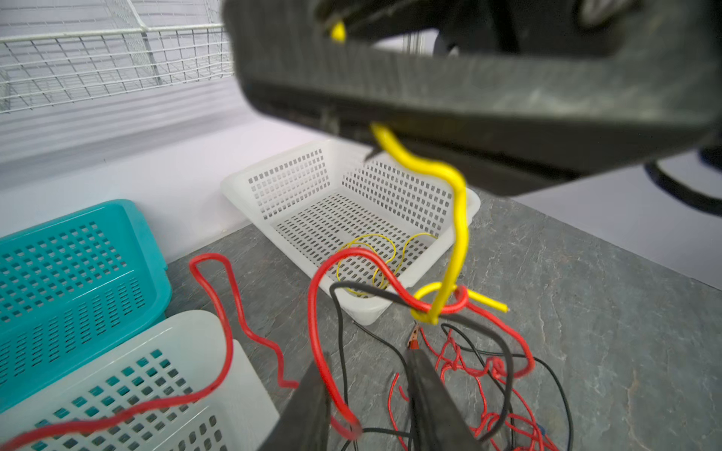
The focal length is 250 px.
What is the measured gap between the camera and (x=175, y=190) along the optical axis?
428mm

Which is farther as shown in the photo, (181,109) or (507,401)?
(181,109)

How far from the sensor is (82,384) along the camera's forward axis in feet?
0.654

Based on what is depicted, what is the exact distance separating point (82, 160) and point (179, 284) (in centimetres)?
19.9

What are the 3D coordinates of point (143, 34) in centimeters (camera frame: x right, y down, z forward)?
(-18.6, -14.6, 21.2)

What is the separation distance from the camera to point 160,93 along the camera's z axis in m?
0.368

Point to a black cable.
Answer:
(341, 351)

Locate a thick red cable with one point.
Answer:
(311, 312)

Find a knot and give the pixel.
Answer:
(438, 307)

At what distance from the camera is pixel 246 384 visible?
194 millimetres

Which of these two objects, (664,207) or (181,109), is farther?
(664,207)

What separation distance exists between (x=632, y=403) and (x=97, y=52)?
0.595 metres

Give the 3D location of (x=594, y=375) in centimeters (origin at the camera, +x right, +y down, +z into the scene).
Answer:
(26.4, 16.6, 29.3)

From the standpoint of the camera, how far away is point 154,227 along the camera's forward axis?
427 millimetres

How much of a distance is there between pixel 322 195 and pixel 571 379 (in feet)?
1.563

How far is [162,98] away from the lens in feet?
1.221

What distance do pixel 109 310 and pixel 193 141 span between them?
0.852 ft

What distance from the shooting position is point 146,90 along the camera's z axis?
358 millimetres

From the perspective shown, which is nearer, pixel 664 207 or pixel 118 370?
pixel 118 370

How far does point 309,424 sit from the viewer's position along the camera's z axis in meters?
0.057
